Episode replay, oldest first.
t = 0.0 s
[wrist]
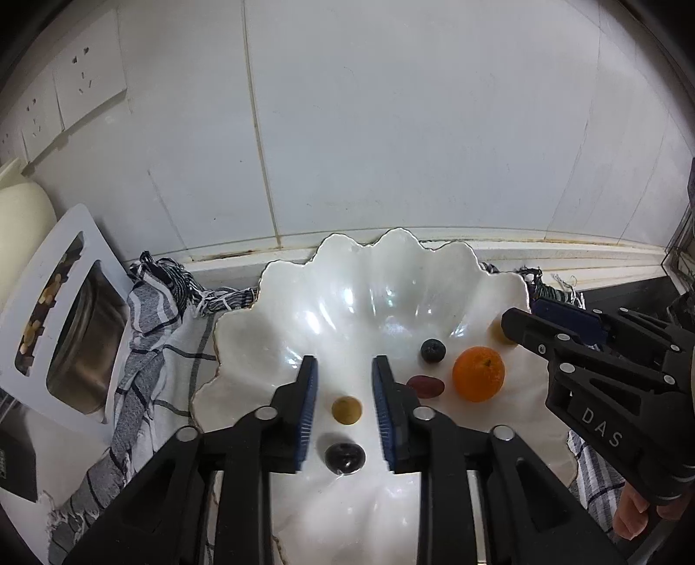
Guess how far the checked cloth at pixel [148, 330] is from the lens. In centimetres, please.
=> 21.4 cm
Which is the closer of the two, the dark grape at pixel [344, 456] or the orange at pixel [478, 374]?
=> the dark grape
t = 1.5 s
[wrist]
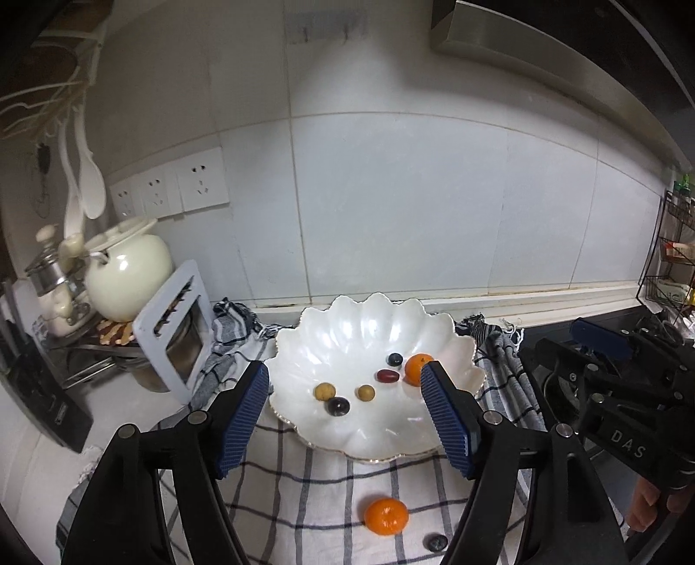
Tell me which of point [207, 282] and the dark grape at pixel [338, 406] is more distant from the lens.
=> point [207, 282]
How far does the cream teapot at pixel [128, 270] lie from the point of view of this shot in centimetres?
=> 27.3 cm
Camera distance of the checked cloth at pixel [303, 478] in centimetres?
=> 25.7 cm
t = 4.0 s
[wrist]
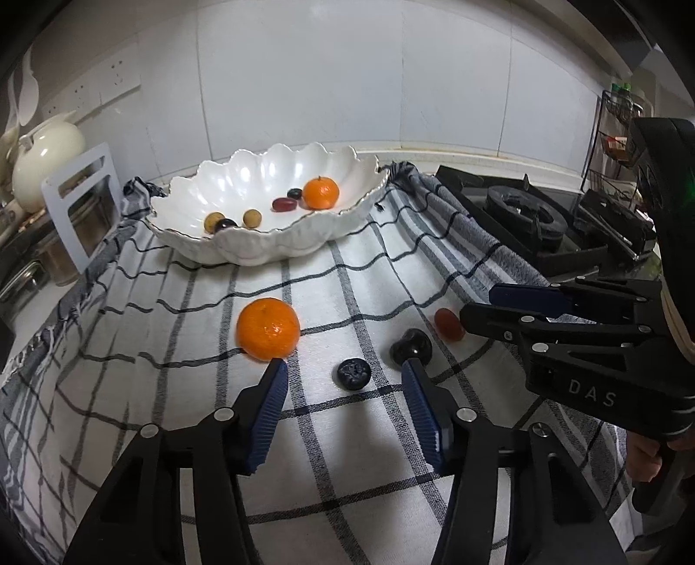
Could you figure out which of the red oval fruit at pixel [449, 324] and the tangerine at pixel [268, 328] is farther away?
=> the red oval fruit
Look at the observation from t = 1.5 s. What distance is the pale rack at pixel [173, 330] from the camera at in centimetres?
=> 31.4 cm
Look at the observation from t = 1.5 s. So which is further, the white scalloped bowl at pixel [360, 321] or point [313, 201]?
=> the white scalloped bowl at pixel [360, 321]
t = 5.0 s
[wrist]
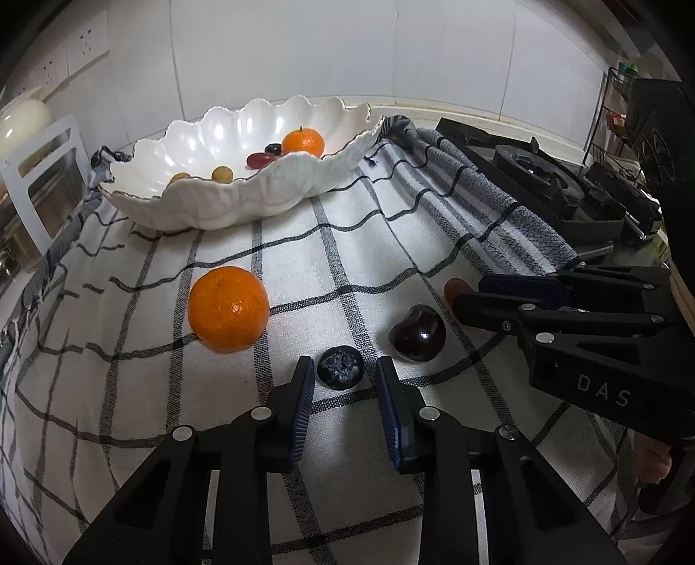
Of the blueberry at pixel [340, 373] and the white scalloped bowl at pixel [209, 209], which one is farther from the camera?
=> the white scalloped bowl
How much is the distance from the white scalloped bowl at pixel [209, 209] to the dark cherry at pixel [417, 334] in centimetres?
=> 14.2 cm
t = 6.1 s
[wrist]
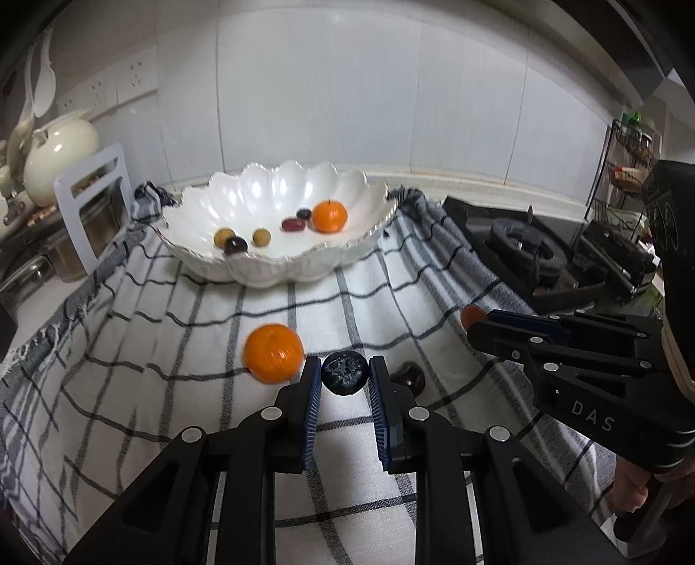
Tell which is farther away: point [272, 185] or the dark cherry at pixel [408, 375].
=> point [272, 185]
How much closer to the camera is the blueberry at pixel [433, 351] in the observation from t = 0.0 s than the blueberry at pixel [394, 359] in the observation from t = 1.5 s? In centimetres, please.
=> 16.8 cm
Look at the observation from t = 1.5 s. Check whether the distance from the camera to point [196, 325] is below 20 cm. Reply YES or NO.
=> NO
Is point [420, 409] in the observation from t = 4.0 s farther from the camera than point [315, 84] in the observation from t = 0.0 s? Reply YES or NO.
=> NO
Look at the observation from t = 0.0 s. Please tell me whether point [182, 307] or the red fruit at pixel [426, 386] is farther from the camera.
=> point [182, 307]
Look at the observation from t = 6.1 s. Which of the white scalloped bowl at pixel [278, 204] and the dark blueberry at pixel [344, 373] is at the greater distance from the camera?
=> the white scalloped bowl
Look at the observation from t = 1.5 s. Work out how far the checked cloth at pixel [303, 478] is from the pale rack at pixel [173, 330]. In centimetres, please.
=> 25.8 cm
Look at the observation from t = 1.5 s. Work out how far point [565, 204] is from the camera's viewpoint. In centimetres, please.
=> 36.2 cm
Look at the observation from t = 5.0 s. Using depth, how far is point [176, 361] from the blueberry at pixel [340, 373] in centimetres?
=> 9.5 cm
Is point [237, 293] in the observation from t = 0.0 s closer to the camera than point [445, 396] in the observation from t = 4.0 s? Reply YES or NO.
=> NO
